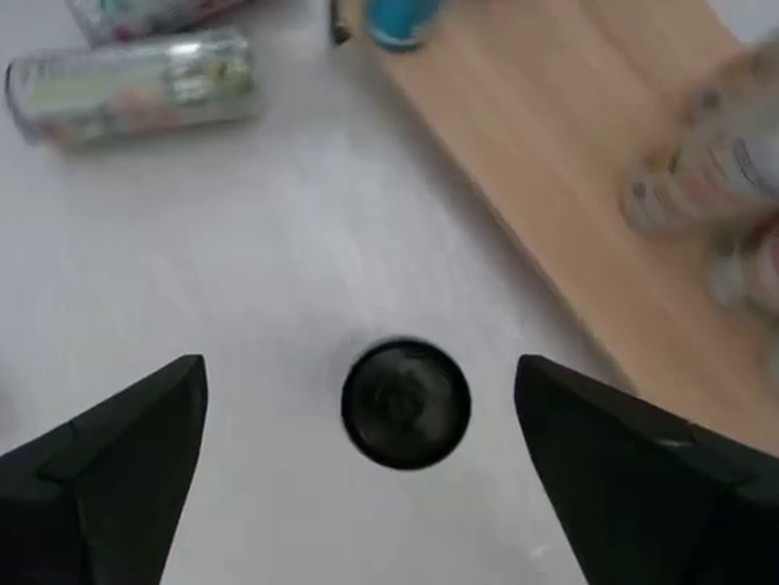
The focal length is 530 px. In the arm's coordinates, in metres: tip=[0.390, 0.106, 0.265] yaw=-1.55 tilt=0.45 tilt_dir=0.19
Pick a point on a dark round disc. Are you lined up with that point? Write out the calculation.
Dark round disc: pixel (406, 389)
Where the gripper would land: (365, 358)
Error right in the image ≈ 0.018 m
Error up in the image ≈ -0.013 m
Image right, in the arm's axes = (cos(yaw), sin(yaw)) = (cos(-1.55), sin(-1.55)) = (0.021, -1.000)
Image up, in the arm's axes = (-sin(yaw), cos(yaw)) = (1.000, 0.021)
Move = error right * image right + error up * image up = 0.018 * (0.021, -1.000) + (-0.013) * (1.000, 0.021) = (-0.013, -0.018) m
New position = tip + move = (0.390, 0.106) + (-0.013, -0.018) = (0.377, 0.088) m
Distance to move = sqrt((-0.013)^2 + (-0.018)^2) = 0.022 m
Lined up (within 0.02 m)? 0.022 >= 0.02, so no
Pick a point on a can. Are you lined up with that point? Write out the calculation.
Can: pixel (406, 30)
Where the gripper would land: (365, 358)
Error right in the image ≈ 0.027 m
Error up in the image ≈ 0.192 m
Image right, in the arm's axes = (cos(yaw), sin(yaw)) = (cos(-1.55), sin(-1.55)) = (0.021, -1.000)
Image up, in the arm's axes = (-sin(yaw), cos(yaw)) = (1.000, 0.021)
Move = error right * image right + error up * image up = 0.027 * (0.021, -1.000) + 0.192 * (1.000, 0.021) = (0.193, -0.023) m
New position = tip + move = (0.390, 0.106) + (0.193, -0.023) = (0.583, 0.083) m
Distance to move = sqrt(0.193^2 + (-0.023)^2) = 0.194 m
Lined up (within 0.02 m)? 0.194 >= 0.02, so no
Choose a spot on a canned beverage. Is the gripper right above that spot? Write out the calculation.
Canned beverage: pixel (176, 82)
Where the gripper would land: (365, 358)
Error right in the image ≈ -0.120 m
Error up in the image ≈ 0.173 m
Image right, in the arm's axes = (cos(yaw), sin(yaw)) = (cos(-1.55), sin(-1.55)) = (0.021, -1.000)
Image up, in the arm's axes = (-sin(yaw), cos(yaw)) = (1.000, 0.021)
Move = error right * image right + error up * image up = -0.120 * (0.021, -1.000) + 0.173 * (1.000, 0.021) = (0.170, 0.124) m
New position = tip + move = (0.390, 0.106) + (0.170, 0.124) = (0.560, 0.230) m
Distance to move = sqrt(0.170^2 + 0.124^2) = 0.210 m
Lined up (within 0.02 m)? 0.210 >= 0.02, so no
